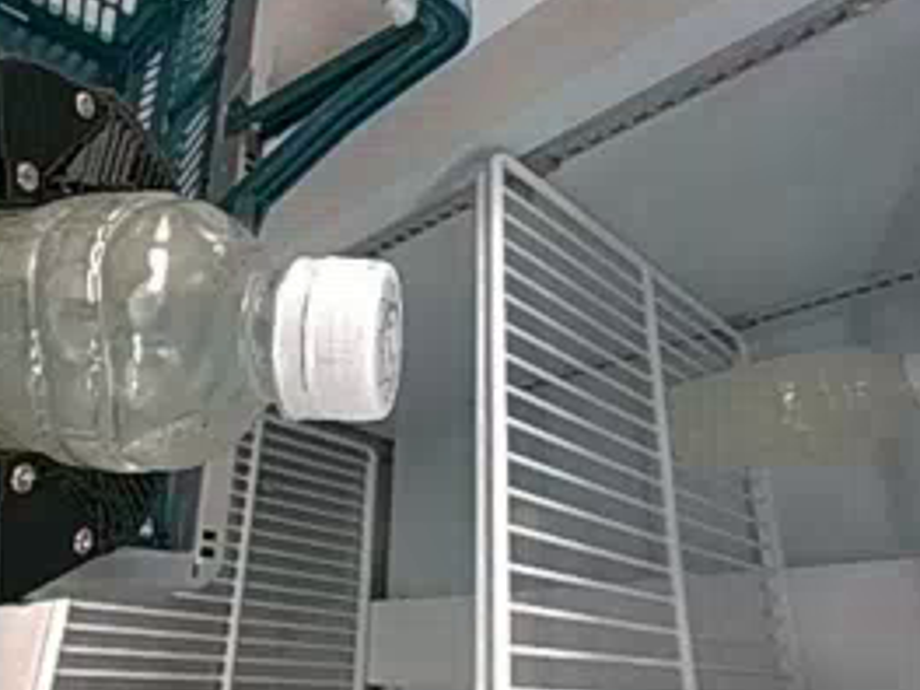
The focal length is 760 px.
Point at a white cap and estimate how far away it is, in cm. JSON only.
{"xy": [341, 302], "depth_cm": 13.6}
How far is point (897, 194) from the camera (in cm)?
46.6
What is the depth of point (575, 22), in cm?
35.6
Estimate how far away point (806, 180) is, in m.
0.458
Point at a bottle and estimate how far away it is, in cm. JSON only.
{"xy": [82, 330], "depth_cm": 12.8}
